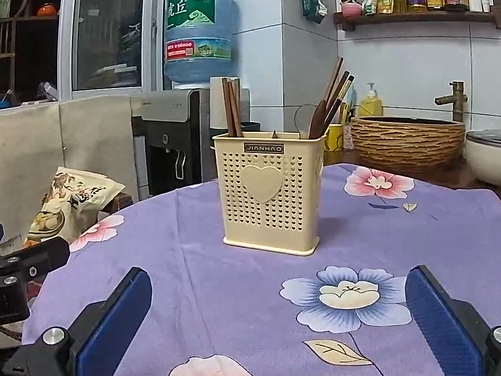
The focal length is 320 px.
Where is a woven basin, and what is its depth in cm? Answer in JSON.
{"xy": [393, 142], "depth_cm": 83.7}
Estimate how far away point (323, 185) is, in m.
0.70
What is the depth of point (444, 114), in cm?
109.7
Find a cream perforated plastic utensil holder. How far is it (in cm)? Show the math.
Pixel: (270, 180)
Endpoints: (220, 191), (319, 194)
Size in pixels = √((319 − 220)² + (194 − 191)²) = 99 px
Physical size ≈ 13.5 cm
Distance from the camera = focal length × physical size / size in pixels = 320 × 13.5 / 99 = 43.6 cm
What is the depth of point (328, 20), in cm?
123.5
